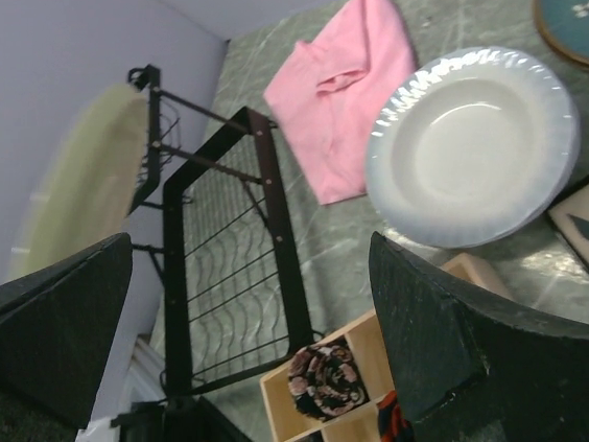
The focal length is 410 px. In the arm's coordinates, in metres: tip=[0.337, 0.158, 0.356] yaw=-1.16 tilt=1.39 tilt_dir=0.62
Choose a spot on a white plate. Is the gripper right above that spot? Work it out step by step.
White plate: at (474, 143)
Spot straight below the gripper: (541, 315)
Gap right in the image ≈ -0.022 m
Gap up in the image ≈ 0.177 m
Image right, in the arm's axes = (cos(yaw), sin(yaw)) = (cos(-1.16), sin(-1.16)) = (0.399, -0.917)
Image up, in the arm's axes = (-sin(yaw), cos(yaw)) = (0.917, 0.399)
Move = gap right · image right + gap up · image up = -0.022 · (0.399, -0.917) + 0.177 · (0.917, 0.399) = (0.154, 0.091) m
Goal = tip + move = (0.337, 0.158) + (0.154, 0.091) = (0.491, 0.249) m
Length of the move = √(0.154² + 0.091²) = 0.179 m
Lined up (within 0.02 m)? 0.179 ≥ 0.02, so no
